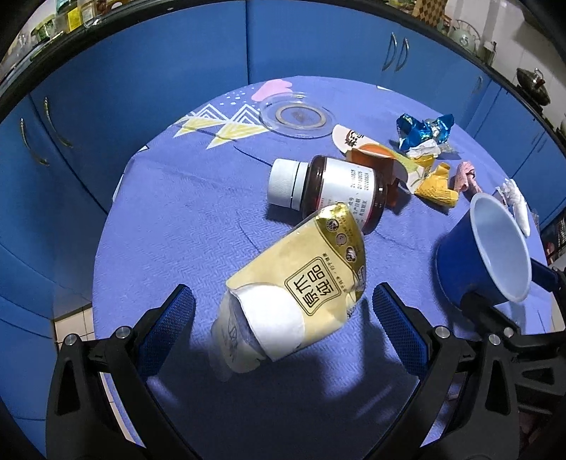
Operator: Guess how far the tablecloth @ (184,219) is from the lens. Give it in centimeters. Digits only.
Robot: 14.2
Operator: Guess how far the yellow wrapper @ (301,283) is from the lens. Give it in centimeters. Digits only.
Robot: 10.1
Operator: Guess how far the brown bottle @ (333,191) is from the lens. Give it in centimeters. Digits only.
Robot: 11.3
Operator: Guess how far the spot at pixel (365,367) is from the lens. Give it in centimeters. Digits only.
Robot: 10.1
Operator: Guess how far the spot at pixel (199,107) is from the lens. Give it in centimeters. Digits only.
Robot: 22.3
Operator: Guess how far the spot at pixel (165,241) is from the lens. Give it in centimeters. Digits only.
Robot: 13.3
